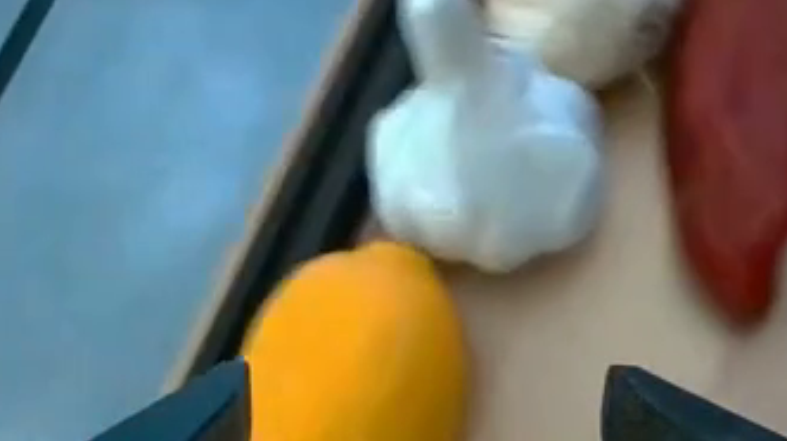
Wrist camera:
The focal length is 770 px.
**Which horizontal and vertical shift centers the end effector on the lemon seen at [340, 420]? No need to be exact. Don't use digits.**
Fifteen millimetres left and twenty-eight millimetres down.

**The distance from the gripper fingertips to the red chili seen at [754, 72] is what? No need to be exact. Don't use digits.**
One hundred sixteen millimetres.

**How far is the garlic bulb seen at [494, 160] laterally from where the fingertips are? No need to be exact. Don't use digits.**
Eighteen millimetres right.

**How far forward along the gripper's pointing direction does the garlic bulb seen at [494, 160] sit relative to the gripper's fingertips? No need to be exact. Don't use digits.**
Sixty-nine millimetres.

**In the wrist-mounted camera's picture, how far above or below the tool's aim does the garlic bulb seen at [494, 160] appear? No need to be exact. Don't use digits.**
Eighteen millimetres up.

